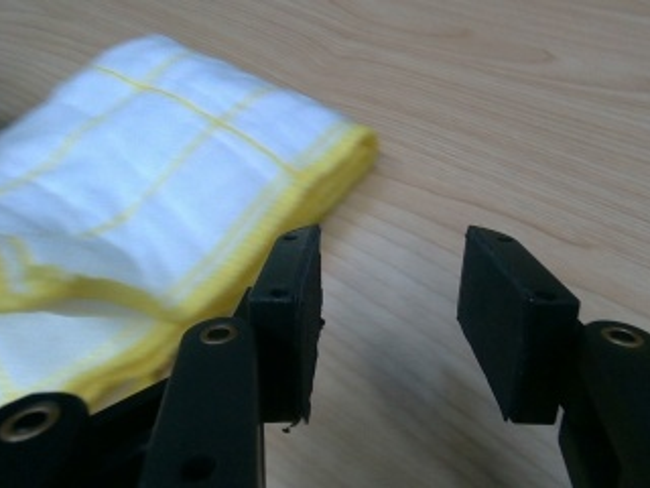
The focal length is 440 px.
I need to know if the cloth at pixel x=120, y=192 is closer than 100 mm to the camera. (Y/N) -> N
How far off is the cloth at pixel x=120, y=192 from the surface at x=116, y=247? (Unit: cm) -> ~2.4 cm
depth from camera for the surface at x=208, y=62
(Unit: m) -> Roughly 0.184 m.
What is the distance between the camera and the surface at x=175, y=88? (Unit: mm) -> Depth: 175 mm.
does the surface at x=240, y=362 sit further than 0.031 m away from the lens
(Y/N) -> Y
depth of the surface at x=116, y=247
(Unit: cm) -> 13.8 cm, roughly.
